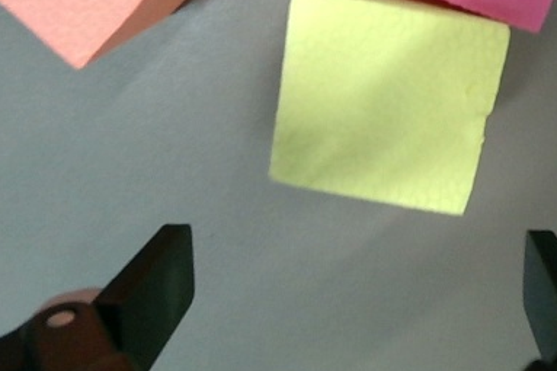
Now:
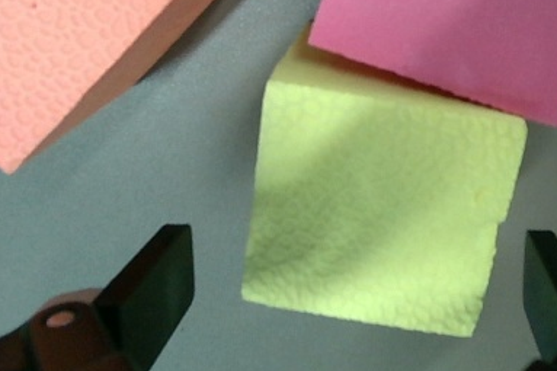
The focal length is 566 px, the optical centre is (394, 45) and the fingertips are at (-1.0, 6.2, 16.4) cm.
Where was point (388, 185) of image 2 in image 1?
[393, 79]
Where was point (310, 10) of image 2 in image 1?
out of view
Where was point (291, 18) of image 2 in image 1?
out of view
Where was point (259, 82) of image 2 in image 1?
[281, 7]
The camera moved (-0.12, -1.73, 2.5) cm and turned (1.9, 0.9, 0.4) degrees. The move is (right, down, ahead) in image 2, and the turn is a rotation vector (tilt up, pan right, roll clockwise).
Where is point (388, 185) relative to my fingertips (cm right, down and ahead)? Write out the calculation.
Same point in image 1: (393, 79)
Lens distortion: small
With the camera's turn undone = (393, 79) rotated by (-1.9, -0.9, -0.4) degrees = (384, 98)
Shift in y = 98 - 185 = -87 px
Pixels from centre = 98 - 45 = 53 px
Depth = (focal length × move down - pixels from centre × move ahead) / shift = (566 × (-1.73) - 53 × 2.5) / (-87) = (-979.18 - 132.5) / (-87) = -1111.68 / (-87) = 12.8 cm
Right of the camera = (x - centre x) × depth / focal length = (388 - 394) × 12.8 / 566 = -0.1 cm
Down from the camera = (y - centre y) × depth / focal length = (185 - 45) × 12.8 / 566 = 3.2 cm
From the fingertips = (right, down, depth) - fingertips = (-0.1, 3.2, 12.8) - (-1.0, 6.2, 16.4) = (0.9, -3.0, -3.6) cm
Between the fingers? no
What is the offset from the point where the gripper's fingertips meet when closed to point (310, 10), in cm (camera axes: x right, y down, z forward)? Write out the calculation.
Same point in image 1: out of view, so can't triangulate
Depth ≈ 18.1 cm
Right of the camera = (x - centre x) × depth / focal length = (310 - 394) × 18.1 / 566 = -2.7 cm
Down from the camera = (y - centre y) × depth / focal length = (10 - 45) × 18.1 / 566 = -1.1 cm
From the fingertips = (right, down, depth) - fingertips = (-2.7, -1.1, 18.1) - (-1.0, 6.2, 16.4) = (-1.7, -7.3, 1.7) cm
Between the fingers? no
